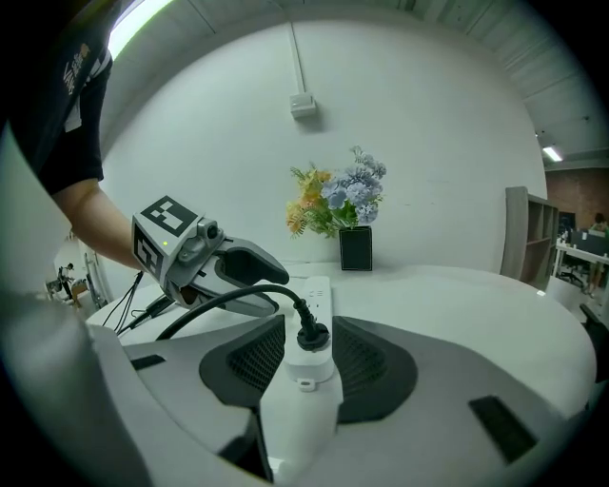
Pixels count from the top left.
Between the point at [389, 269] and the point at [307, 249], which is at greater depth?

The point at [307, 249].

Range to the plug at [312, 335]?

13.7 cm.

Measure the point at [307, 249] to the plug at [312, 335], straight line.

40.5 cm.

Which is the more distant of the point at [385, 311] and the point at [179, 297]?

The point at [385, 311].

Give the depth of the point at [422, 159] relative to the camera.

41.8 cm.

